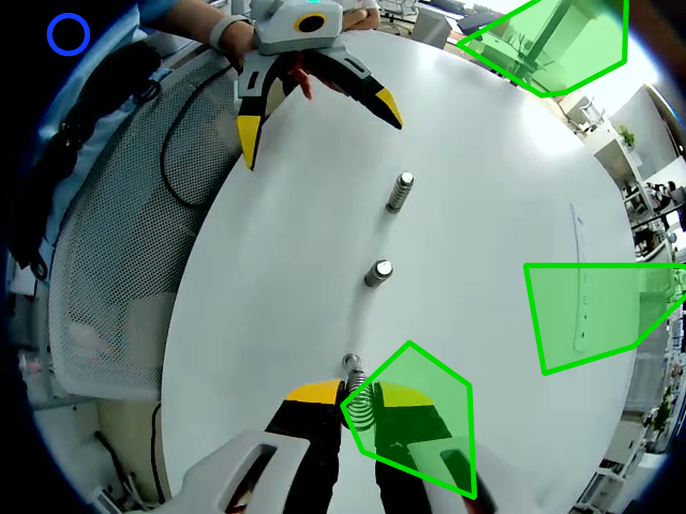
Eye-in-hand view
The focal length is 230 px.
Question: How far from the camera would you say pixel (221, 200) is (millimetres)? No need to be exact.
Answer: About 229 mm.

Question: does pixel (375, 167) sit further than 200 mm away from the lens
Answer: Yep.

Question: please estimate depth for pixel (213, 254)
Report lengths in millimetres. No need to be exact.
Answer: About 217 mm.

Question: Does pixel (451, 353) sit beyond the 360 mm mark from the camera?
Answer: Nope.

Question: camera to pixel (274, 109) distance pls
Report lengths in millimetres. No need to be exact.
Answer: About 269 mm.

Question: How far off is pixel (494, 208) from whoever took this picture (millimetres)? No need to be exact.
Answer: About 257 mm.

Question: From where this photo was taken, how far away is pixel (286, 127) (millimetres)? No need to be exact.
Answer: About 258 mm.

